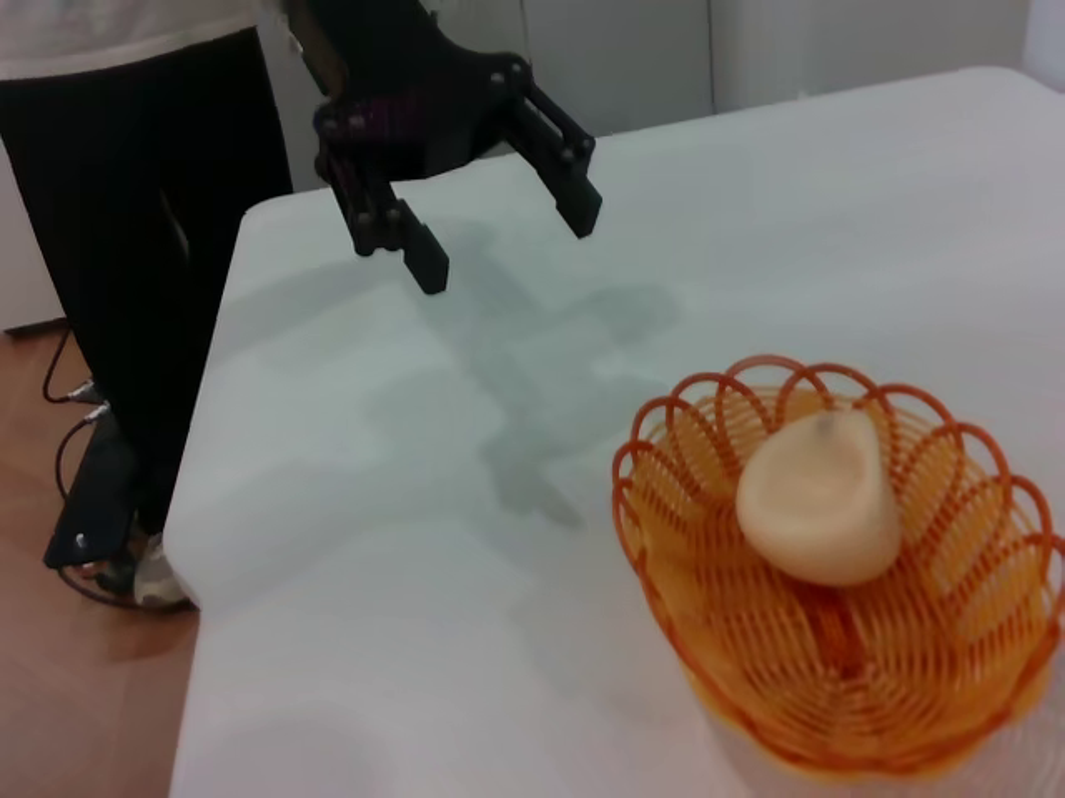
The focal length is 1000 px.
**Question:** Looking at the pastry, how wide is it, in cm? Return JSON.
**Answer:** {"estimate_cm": 5.4}

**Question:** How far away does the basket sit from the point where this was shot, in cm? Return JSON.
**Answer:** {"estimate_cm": 33.0}

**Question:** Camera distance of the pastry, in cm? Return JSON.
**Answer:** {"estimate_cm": 35.2}

